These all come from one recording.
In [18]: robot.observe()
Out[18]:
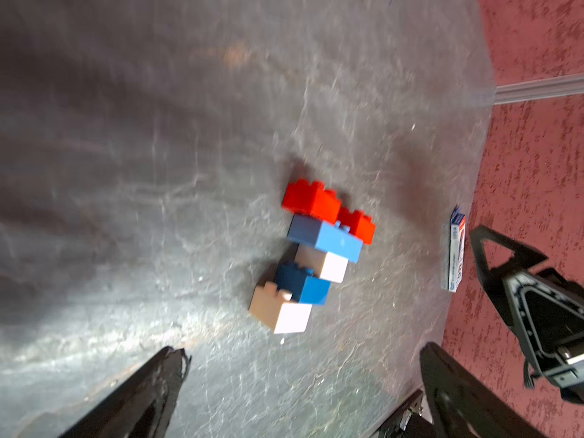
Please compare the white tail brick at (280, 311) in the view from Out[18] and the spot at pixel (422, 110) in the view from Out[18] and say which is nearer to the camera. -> white tail brick at (280, 311) in the view from Out[18]
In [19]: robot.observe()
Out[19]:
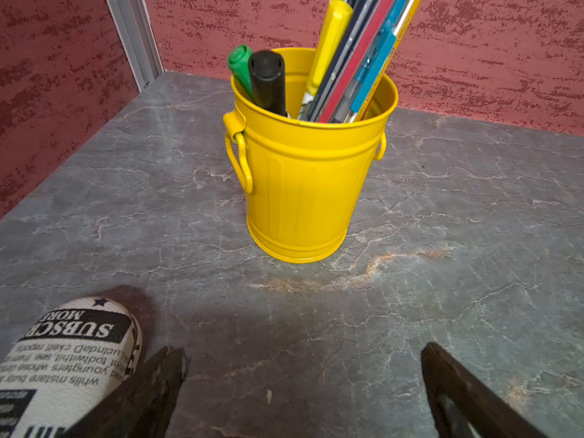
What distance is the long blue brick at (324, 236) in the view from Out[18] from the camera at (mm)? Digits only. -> 184
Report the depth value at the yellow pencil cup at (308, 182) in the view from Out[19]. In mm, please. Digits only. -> 138
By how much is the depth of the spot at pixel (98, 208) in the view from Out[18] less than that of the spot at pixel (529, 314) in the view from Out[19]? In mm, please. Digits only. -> 68
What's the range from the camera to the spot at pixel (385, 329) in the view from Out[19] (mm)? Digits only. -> 171
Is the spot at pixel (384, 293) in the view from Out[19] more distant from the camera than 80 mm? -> Yep
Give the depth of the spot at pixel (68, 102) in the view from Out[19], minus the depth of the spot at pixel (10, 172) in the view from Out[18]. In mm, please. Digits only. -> 204
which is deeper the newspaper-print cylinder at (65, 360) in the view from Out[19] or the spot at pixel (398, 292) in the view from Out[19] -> spot at pixel (398, 292) in the view from Out[19]
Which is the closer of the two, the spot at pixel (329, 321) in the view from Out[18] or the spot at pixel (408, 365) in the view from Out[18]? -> spot at pixel (329, 321) in the view from Out[18]
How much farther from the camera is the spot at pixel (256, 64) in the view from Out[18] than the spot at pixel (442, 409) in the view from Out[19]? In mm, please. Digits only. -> 79
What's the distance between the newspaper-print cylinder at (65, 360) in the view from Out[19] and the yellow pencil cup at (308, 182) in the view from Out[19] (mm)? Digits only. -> 144
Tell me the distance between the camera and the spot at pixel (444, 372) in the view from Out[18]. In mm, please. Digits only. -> 78
